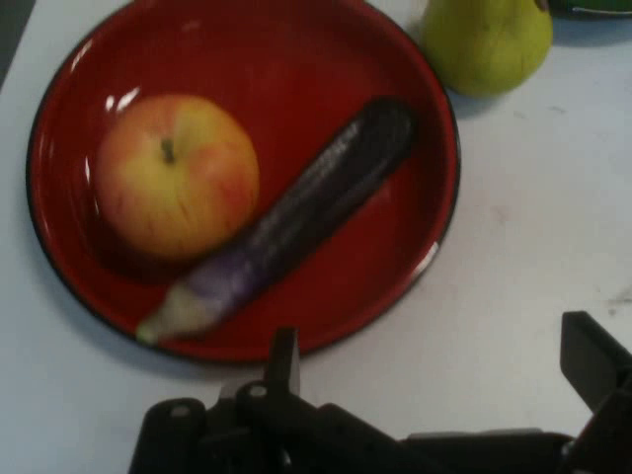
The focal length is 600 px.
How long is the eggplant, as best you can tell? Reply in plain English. Around 19.0 cm, longest side.
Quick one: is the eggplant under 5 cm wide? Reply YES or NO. YES
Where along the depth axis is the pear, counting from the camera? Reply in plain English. Close to 33.8 cm.
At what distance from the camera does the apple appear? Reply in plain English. About 28.6 cm from the camera.
